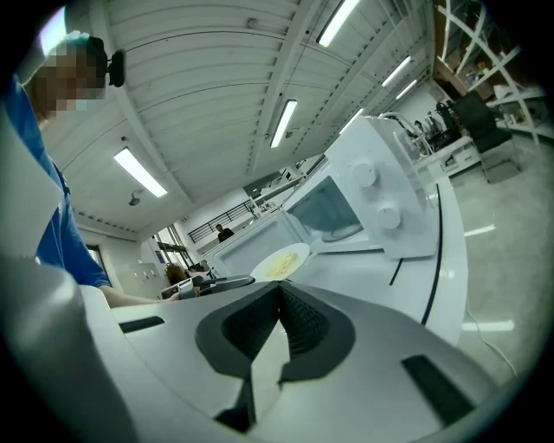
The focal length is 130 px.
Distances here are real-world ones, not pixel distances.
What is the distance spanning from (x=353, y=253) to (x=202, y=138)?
2.518 m

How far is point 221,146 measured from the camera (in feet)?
7.303

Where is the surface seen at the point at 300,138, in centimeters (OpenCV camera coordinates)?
(65.8, -234.1, 341.1)

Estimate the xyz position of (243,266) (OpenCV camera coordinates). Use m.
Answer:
(-0.125, 0.173, 0.447)

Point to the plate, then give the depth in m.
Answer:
[281,261], 0.280 m

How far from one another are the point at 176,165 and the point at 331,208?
2605 mm

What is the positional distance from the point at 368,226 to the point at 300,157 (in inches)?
168.81

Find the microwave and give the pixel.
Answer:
(345, 203)

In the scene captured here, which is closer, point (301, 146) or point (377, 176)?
point (377, 176)

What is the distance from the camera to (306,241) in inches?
19.93

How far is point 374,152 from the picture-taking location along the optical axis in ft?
0.462

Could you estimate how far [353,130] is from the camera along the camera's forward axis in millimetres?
147

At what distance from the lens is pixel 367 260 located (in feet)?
0.877

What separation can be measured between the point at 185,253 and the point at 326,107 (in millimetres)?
6398

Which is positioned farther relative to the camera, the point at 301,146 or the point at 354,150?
the point at 301,146

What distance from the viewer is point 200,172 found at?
8.184 ft

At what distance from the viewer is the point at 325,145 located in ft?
13.849

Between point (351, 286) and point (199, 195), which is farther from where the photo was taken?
point (199, 195)

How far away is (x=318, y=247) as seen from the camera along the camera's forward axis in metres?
0.447
